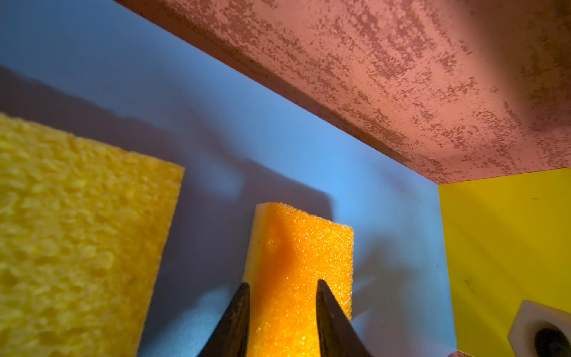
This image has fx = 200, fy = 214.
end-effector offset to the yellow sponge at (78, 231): 7 centimeters left, 4 centimeters up, 1 centimeter back
